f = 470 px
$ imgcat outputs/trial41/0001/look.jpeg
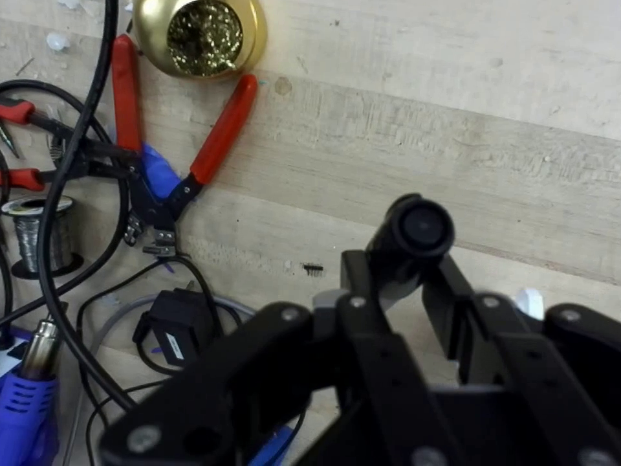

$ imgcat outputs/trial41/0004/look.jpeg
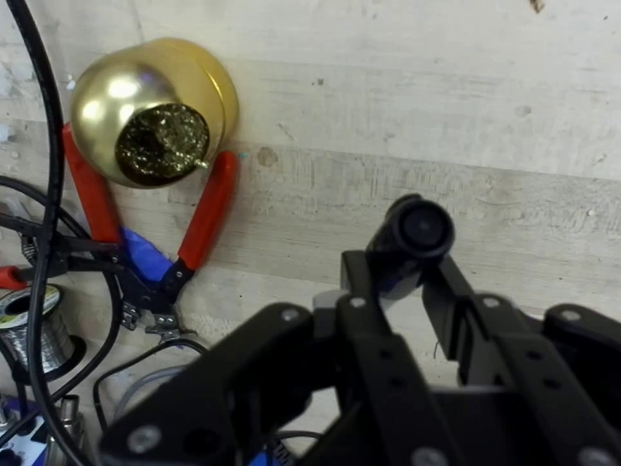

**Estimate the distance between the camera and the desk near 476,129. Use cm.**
24

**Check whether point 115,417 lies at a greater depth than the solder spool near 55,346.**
yes

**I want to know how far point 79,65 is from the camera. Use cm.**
27

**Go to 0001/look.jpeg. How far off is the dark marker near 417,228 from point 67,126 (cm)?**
32

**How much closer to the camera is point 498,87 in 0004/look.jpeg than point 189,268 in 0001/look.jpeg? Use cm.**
14

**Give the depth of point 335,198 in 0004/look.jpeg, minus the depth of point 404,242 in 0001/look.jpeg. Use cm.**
14

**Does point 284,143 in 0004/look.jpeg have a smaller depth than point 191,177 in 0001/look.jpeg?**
yes

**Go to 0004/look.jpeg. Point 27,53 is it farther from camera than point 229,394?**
yes

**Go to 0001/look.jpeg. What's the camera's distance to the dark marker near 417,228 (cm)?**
14

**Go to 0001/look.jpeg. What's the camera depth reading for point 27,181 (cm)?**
38

